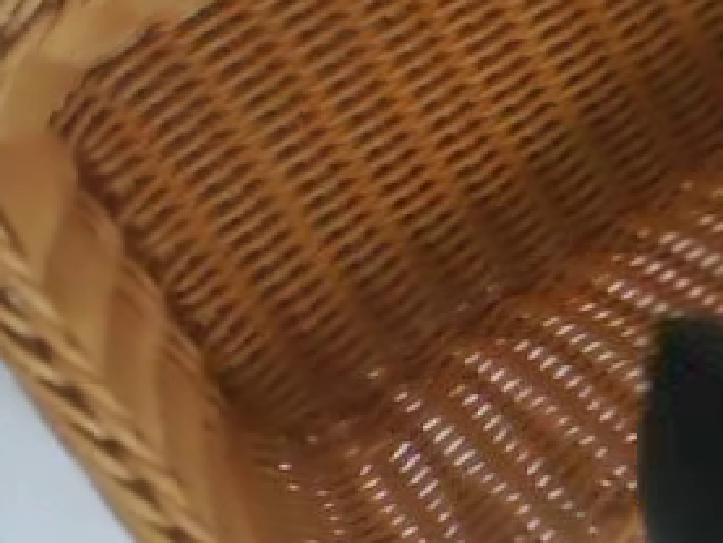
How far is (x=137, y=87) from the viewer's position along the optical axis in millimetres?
342

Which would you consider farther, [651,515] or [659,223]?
[659,223]

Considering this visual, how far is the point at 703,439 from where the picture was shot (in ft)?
0.37

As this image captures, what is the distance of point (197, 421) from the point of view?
0.33 meters

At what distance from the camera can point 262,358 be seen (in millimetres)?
368

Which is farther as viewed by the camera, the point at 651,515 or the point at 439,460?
the point at 439,460

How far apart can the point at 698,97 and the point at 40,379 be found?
225mm

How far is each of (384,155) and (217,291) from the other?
59 millimetres

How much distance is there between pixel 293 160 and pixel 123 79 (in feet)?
0.17

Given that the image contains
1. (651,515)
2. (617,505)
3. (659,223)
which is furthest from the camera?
(659,223)

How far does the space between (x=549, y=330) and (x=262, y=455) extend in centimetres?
8.8

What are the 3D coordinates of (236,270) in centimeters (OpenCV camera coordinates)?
(-3.3, 0.0, 36.1)

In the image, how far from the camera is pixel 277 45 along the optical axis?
355mm

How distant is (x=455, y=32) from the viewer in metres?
0.37

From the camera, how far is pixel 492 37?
0.38m

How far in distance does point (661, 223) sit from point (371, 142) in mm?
93

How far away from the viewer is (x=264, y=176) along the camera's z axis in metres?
0.36

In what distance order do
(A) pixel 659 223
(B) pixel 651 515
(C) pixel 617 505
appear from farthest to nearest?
(A) pixel 659 223, (C) pixel 617 505, (B) pixel 651 515

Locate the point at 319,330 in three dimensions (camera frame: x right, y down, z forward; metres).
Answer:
(-0.011, 0.016, 0.372)

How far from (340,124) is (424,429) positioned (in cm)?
8.6

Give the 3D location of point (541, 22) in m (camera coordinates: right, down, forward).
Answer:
(0.051, -0.071, 0.380)

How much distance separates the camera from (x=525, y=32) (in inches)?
14.87
